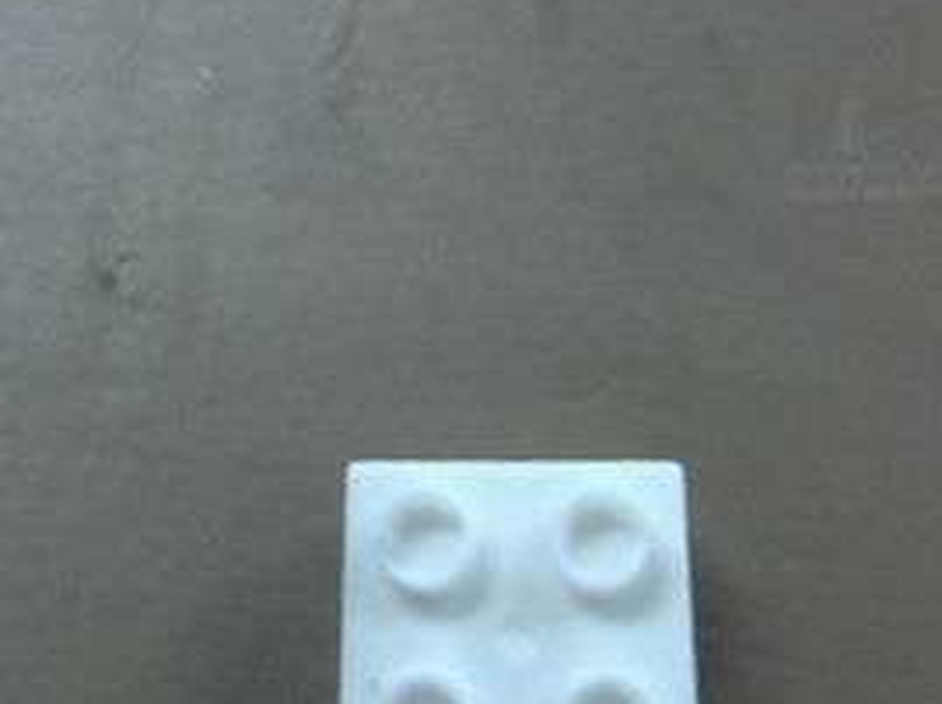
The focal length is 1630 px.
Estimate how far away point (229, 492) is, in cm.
17.5
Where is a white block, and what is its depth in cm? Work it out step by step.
Pixel: (520, 597)
Endpoints: (344, 646), (691, 646)
Size in the image = 691 - 344 = 347 px
Actual size ≈ 3.1 cm
Depth = focal length * actual size / size in the image = 1630 * 3.1 / 347 = 14.6 cm
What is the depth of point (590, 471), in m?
0.153
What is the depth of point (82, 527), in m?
0.175
